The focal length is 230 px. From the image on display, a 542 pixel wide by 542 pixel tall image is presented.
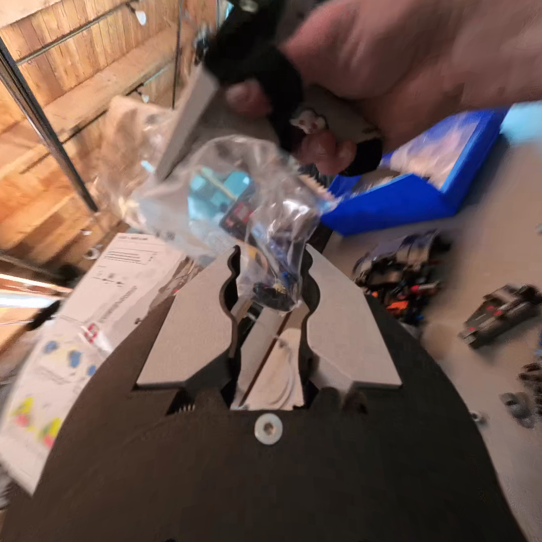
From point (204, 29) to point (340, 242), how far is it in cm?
529.2

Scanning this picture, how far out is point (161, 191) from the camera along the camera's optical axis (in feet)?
0.464

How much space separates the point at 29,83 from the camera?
2489 mm

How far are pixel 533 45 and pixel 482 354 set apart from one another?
0.225 m

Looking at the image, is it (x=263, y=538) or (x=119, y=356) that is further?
(x=119, y=356)

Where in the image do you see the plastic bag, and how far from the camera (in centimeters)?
[258, 205], 12.4 centimeters

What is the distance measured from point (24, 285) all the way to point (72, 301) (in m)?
5.074

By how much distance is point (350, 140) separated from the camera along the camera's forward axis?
0.162 meters

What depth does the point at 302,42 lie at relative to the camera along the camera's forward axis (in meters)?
0.118

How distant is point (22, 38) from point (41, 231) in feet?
10.338

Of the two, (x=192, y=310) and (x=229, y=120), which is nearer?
(x=192, y=310)

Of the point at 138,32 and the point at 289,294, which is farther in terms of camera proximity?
the point at 138,32

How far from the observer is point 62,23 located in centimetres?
238.7

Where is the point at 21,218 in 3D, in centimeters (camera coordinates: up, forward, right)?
(79.8, 348.3, -381.6)

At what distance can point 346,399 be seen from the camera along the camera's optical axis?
0.064 m

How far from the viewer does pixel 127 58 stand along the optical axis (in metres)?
3.306

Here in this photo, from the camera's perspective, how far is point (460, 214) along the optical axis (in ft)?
1.081

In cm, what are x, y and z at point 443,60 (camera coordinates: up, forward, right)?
(11.4, 12.3, 9.3)
